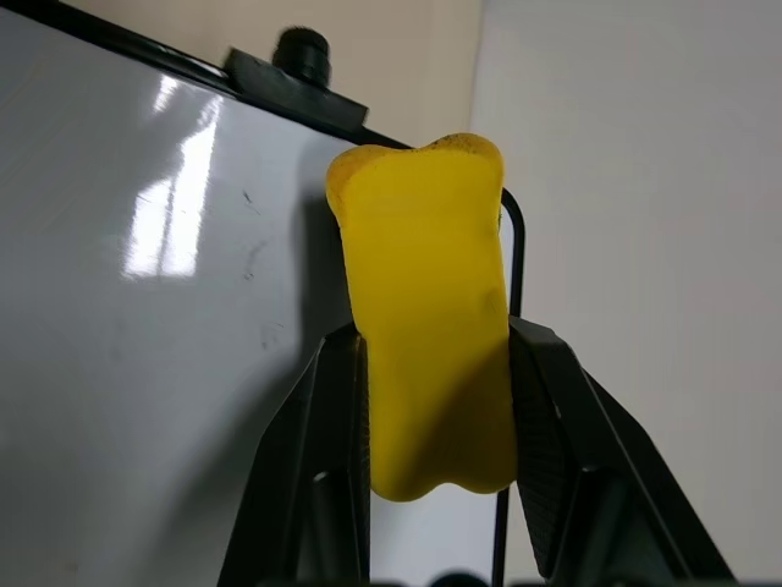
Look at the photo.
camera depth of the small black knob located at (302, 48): 10 cm
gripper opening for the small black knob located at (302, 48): 1 cm
